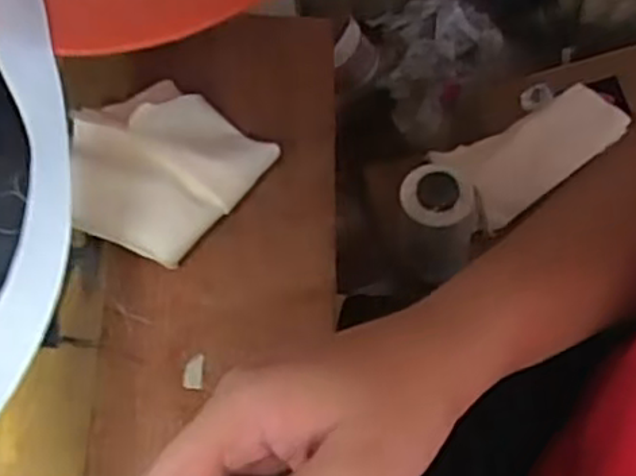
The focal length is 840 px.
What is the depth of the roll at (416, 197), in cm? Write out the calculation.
Edge pixels: (399, 195), (474, 195)
Actual span ≈ 5.9 cm
Apparent span = 474 - 399 = 75 px
Depth = focal length × actual span / apparent span = 840 × 5.9 / 75 = 66.1 cm
